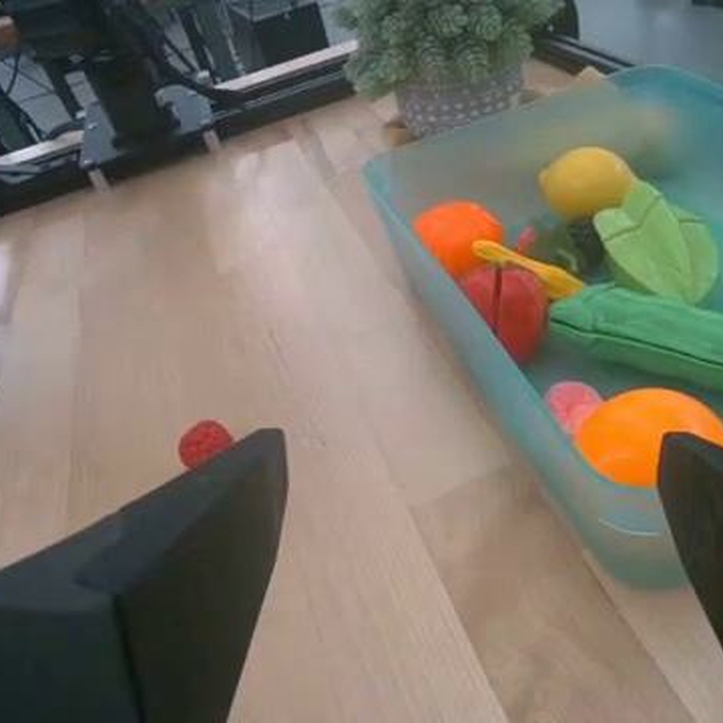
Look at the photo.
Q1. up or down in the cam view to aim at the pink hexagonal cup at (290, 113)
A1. not in view

Q2. Give the pixel coordinates of the lemon.
A2. (587, 181)

